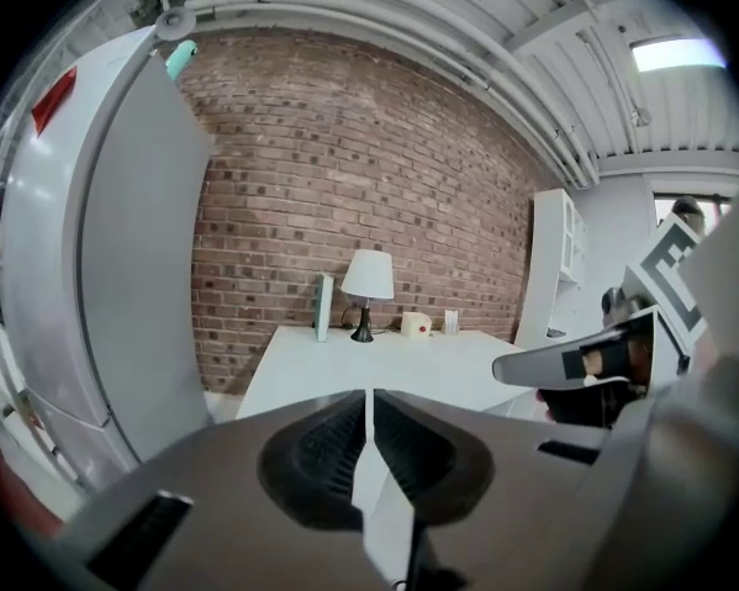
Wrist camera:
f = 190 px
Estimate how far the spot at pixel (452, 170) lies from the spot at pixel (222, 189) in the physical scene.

1131 millimeters.

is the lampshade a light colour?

Yes, it's white.

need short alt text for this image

Gripper camera view of a white tabletop in a room with exposed ceiling pipes.

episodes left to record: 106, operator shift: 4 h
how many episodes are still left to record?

106 episodes

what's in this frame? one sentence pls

A fisheye view past dark gripper fingers toward a white table with a few items on it, with a tall grey fridge-like cabinet on the left and a white cabinet on the right.

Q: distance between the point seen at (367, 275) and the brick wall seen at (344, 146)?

609 millimeters.

